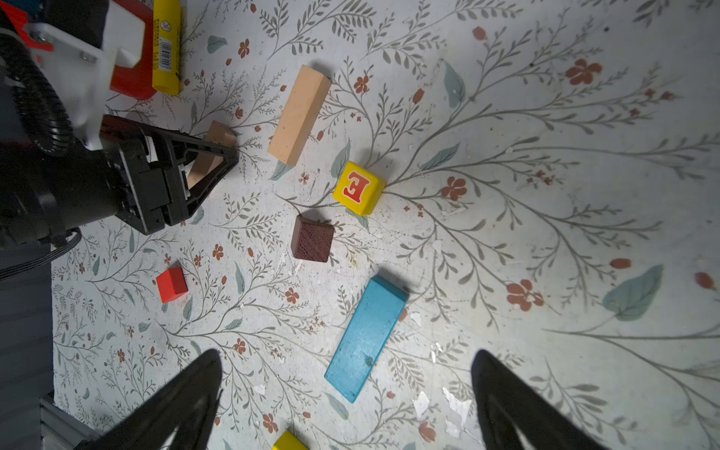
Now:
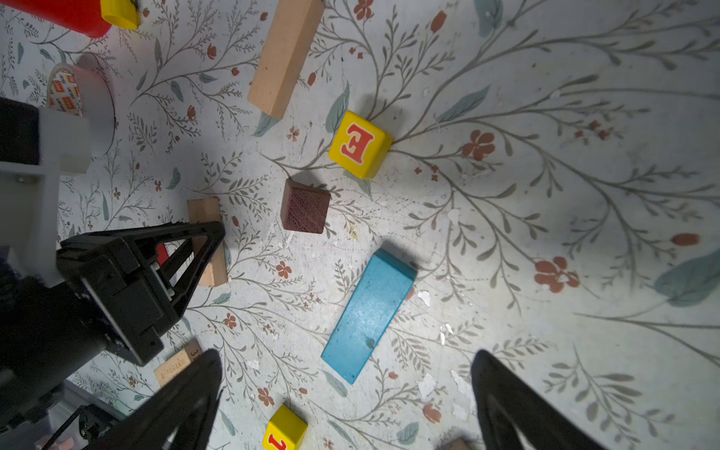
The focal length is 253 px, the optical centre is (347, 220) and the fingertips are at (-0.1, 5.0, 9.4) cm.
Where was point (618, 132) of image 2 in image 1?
[558, 179]
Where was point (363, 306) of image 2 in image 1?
[362, 326]
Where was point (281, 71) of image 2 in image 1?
[296, 130]
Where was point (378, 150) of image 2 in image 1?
[374, 192]
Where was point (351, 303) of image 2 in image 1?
[352, 324]
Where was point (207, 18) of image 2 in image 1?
[237, 88]
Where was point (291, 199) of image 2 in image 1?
[301, 232]
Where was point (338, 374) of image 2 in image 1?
[339, 395]
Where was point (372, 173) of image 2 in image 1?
[369, 211]
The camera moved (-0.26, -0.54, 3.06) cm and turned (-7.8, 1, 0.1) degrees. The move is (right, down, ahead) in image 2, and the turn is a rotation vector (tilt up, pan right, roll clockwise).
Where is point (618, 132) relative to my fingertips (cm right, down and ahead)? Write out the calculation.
Same point in image 1: (558, 179)
Lens distortion: small
Corrected for the turn = (558, 179) rotated by (7.8, -1, -0.1) degrees = (557, 143)
Shift in x = 557 - 618 = -61 px
Pixels from centre = 557 - 347 = 210 px
Depth = (focal length * move right - pixels from centre * move ahead) / shift = (253 * (-0.26) - 210 * 3.06) / (-61) = (-65.78 - 642.6) / (-61) = -708.38 / (-61) = 11.6 cm
Right of the camera: about 12.5 cm
Down from the camera: about -3.8 cm
Offset = (right, down, depth) - fingertips = (12.5, -3.8, 11.6) - (-0.1, 5.0, 9.4) = (12.6, -8.8, 2.2) cm
Would the fingertips close on that exact spot? no
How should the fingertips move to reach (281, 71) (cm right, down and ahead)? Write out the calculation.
Same point in image 1: (296, 130)
Lens distortion: small, but non-square pixels can throw off triangulation
Depth by eye: about 17.2 cm
Right of the camera: about -4.4 cm
Down from the camera: about -9.4 cm
Offset = (right, down, depth) - fingertips = (-4.4, -9.4, 17.2) - (-0.1, 5.0, 9.4) = (-4.3, -14.4, 7.8) cm
Would the fingertips close on that exact spot? no
